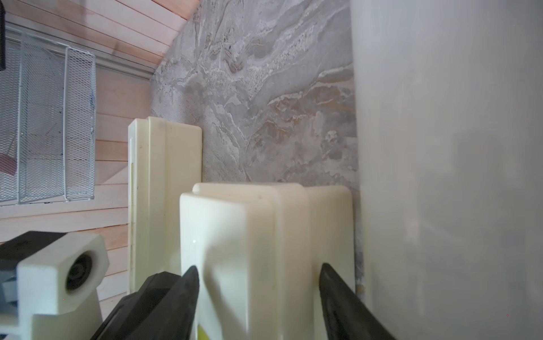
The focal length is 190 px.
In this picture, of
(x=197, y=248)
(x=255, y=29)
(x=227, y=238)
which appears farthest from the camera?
(x=255, y=29)

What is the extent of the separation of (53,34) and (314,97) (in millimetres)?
659

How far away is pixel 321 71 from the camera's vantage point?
0.484 feet

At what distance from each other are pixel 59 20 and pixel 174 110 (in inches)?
12.81

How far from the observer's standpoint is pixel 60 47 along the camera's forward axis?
0.45 metres

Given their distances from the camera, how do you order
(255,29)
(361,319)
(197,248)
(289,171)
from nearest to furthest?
(361,319)
(197,248)
(289,171)
(255,29)

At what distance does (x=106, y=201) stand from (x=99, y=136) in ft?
0.59

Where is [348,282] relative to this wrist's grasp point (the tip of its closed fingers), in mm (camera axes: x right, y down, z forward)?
(56, 18, 27)

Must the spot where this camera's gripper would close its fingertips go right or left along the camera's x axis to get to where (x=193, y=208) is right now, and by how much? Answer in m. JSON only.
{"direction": "left", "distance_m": 0.038}

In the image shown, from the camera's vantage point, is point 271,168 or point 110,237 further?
point 110,237

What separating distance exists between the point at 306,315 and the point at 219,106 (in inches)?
9.63

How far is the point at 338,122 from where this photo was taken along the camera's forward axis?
0.14 meters

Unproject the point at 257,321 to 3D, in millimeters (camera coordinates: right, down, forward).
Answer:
(-1, 57, 76)

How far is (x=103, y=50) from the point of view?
1.708ft

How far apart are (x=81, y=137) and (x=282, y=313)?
0.61m

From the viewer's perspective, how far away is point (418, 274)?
0.10m

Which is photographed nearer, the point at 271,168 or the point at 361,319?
the point at 361,319

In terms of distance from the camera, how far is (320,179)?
150 millimetres

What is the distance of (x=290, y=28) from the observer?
0.17 m

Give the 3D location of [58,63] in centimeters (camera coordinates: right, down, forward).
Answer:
(-48.0, -23.0, 44.9)

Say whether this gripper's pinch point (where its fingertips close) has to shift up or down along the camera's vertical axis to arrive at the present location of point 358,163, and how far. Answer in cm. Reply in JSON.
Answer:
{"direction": "up", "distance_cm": 5.3}

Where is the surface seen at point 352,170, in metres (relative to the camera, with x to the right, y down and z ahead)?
(0.063, 0.002, 0.131)

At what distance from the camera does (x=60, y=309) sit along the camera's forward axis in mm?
91

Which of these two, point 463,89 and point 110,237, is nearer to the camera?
point 463,89

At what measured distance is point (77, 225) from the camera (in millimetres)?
525

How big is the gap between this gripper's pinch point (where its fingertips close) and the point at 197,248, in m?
0.04

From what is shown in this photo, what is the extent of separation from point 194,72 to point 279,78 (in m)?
0.21
